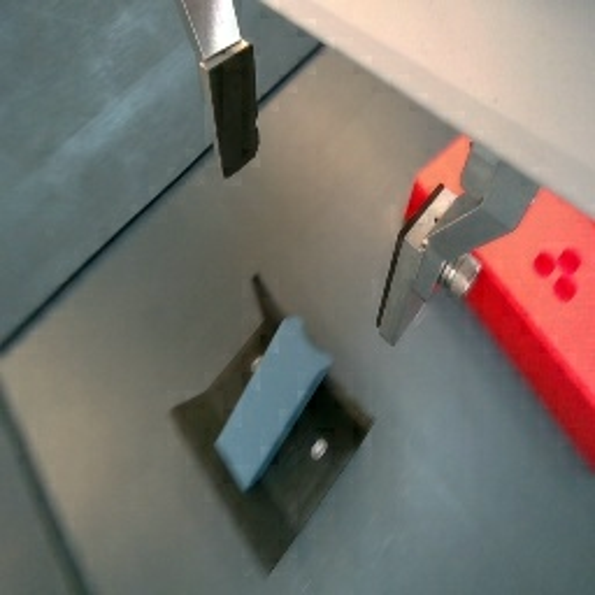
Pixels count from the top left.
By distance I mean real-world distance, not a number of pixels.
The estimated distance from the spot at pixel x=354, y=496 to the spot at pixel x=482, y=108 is 10.8 inches.
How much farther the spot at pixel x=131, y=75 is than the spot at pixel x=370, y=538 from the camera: 3.4 inches.
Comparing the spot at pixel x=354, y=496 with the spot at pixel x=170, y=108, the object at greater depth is the spot at pixel x=170, y=108.
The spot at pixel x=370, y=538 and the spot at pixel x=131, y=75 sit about 15.7 inches from each other.
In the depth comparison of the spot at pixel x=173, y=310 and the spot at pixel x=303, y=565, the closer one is the spot at pixel x=303, y=565.
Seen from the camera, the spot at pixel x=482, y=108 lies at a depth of 2.6 inches.
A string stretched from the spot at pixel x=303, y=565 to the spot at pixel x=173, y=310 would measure 8.3 inches.
